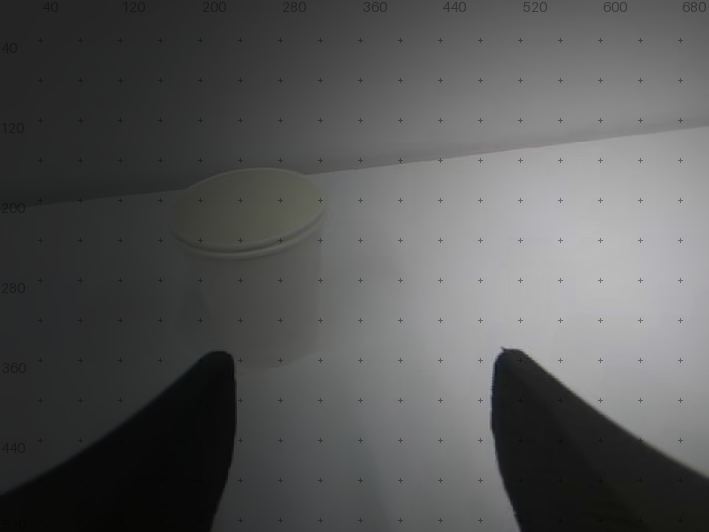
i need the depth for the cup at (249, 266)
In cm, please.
23.5 centimeters

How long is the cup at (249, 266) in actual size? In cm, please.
10.2 centimeters

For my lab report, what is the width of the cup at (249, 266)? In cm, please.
5.9 centimeters

